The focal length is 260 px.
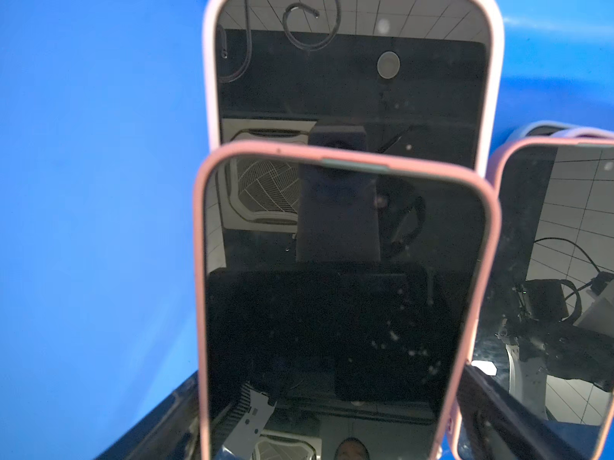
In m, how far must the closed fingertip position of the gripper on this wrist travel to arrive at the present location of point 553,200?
0.111

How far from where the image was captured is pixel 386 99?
73 millimetres

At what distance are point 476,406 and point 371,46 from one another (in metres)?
0.108

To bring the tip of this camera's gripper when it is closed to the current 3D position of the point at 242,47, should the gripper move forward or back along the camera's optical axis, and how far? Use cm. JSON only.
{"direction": "back", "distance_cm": 1.9}

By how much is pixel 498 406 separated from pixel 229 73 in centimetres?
11.7

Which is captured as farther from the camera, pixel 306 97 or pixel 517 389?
pixel 517 389

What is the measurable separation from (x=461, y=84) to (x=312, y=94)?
42 millimetres

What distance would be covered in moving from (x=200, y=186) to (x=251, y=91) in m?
0.034

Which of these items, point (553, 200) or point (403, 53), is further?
point (553, 200)

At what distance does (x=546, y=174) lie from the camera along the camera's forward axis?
0.313ft

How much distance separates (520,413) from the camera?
6.4cm

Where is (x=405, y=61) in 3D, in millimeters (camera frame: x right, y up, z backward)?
(28, 45, -71)

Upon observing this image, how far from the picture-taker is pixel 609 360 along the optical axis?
0.359ft

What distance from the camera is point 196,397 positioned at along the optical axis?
0.084m

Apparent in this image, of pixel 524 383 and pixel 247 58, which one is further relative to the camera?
pixel 524 383

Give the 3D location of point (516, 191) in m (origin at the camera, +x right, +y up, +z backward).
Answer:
(0.084, 0.014, -0.098)

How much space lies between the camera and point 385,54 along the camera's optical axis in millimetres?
72

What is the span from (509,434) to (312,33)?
11.6cm

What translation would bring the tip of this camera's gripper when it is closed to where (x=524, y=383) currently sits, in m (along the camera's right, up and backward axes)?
(0.095, -0.017, -0.019)

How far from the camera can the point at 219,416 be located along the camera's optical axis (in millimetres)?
80

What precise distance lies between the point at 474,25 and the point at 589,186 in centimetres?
8.2

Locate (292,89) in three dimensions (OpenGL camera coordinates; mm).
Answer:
(-4, 39, -77)

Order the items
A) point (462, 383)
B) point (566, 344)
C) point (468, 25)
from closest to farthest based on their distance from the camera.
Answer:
point (468, 25) < point (462, 383) < point (566, 344)

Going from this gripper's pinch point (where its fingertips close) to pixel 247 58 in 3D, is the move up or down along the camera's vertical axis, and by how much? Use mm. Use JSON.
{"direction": "up", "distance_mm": 97}

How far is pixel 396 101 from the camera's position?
73 mm

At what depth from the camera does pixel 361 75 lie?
74mm

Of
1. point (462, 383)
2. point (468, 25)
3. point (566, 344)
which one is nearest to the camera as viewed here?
point (468, 25)
